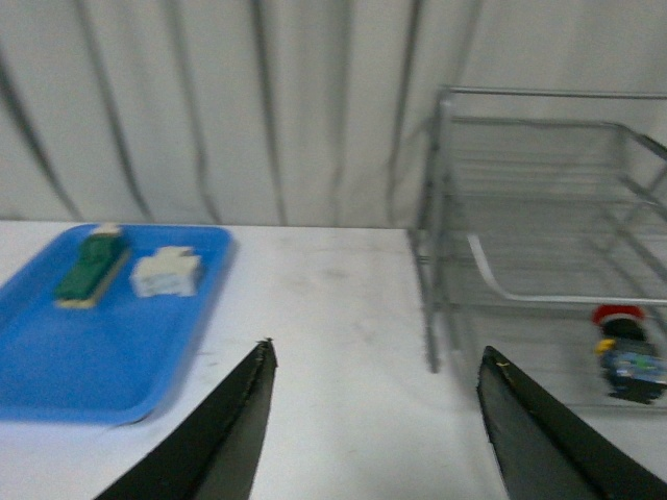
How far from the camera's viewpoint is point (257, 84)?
1.733 feet

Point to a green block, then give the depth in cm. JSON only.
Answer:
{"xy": [91, 269], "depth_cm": 56.3}

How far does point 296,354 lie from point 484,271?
9.42 inches

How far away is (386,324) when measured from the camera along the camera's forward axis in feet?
1.681

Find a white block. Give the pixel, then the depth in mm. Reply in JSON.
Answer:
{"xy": [165, 273], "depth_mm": 543}

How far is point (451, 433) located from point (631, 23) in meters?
0.502

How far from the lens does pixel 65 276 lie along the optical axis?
550mm

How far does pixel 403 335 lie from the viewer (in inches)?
19.52

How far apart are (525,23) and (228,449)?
56.1cm

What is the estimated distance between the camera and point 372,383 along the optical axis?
44.0 cm

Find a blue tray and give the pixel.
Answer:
(104,353)

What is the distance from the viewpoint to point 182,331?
468 mm

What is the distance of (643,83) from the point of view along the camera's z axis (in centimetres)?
51.8

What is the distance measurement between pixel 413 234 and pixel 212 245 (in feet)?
1.030

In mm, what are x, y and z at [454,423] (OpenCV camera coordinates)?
(118, 163, 403)

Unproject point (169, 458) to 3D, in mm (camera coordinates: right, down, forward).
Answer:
(-25, 31, 64)

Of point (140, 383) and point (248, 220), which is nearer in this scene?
point (140, 383)

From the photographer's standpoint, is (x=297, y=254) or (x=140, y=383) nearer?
(x=140, y=383)

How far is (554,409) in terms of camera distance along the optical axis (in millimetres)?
77

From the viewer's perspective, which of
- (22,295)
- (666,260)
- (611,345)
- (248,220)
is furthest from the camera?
(248,220)
